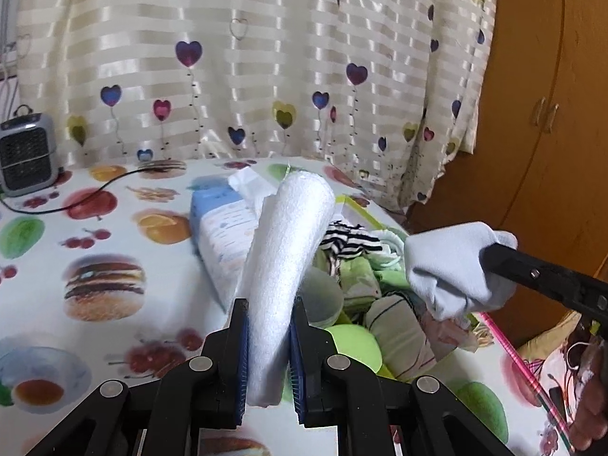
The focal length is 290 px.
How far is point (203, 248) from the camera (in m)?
0.304
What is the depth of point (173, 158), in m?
0.645
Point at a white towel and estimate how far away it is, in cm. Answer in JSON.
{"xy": [446, 275], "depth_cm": 14.4}
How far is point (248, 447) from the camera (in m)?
0.171
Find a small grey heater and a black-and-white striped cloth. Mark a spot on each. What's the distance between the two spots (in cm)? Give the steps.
Small grey heater: pixel (24, 140), depth ≈ 33.4 cm
Black-and-white striped cloth: pixel (343, 241), depth ≈ 28.9 cm
Offset in the image plane ≈ 49.0 cm
Depth offset = 33.4 - 28.9 = 4.5 cm
Distance = sqrt(offset in the image plane^2 + depth offset^2) = sqrt(49.0^2 + 4.5^2) = 49.2 cm
